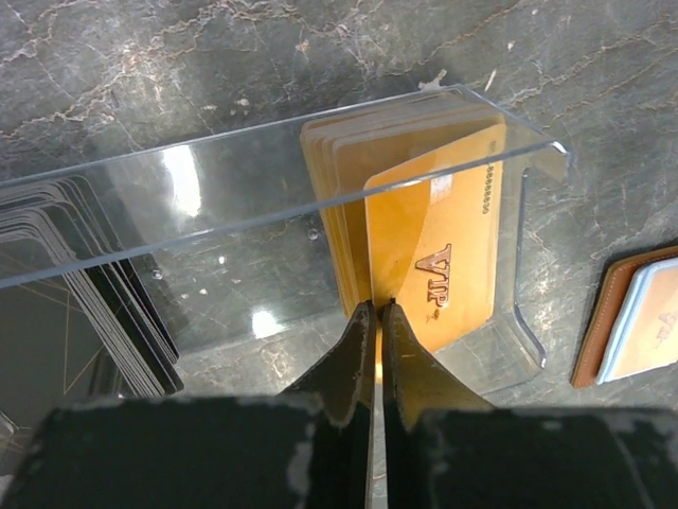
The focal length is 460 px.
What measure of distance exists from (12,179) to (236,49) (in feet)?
0.26

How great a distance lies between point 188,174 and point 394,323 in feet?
0.29

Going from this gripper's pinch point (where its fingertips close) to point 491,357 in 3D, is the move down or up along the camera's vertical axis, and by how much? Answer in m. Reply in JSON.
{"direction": "down", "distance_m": 0.039}

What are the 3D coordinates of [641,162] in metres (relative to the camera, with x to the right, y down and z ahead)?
(0.138, -0.042, 0.195)

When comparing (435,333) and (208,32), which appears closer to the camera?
(208,32)

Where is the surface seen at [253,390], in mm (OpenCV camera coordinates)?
(-41, 66, 228)

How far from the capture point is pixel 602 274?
23.1 cm

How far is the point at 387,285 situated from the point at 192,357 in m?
0.11

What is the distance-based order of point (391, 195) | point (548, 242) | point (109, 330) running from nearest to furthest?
point (391, 195) → point (109, 330) → point (548, 242)

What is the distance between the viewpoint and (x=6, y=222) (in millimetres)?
132

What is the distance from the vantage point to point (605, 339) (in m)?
0.25

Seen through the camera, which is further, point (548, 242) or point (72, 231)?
point (548, 242)

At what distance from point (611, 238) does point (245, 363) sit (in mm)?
189

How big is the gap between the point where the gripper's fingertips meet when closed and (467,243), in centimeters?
3.7

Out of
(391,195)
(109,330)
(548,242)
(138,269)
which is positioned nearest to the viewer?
(391,195)

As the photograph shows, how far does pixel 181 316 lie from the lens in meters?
0.20

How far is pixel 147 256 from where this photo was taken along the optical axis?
0.18 m

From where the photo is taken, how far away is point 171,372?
0.18 meters

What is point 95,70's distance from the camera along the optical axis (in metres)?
0.14

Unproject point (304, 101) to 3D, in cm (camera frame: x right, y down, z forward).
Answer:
(-1.1, -5.1, 15.6)

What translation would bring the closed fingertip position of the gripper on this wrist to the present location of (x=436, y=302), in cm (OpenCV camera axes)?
(2.1, -0.2, 0.9)

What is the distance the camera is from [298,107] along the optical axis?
157mm

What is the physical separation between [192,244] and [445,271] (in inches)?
3.71

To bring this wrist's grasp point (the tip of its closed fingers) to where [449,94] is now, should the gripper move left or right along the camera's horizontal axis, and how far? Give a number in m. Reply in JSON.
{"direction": "right", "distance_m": 0.023}

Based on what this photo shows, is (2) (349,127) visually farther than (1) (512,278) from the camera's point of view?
No

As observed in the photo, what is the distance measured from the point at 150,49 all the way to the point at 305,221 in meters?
0.07

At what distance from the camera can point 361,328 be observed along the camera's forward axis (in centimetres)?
11.8
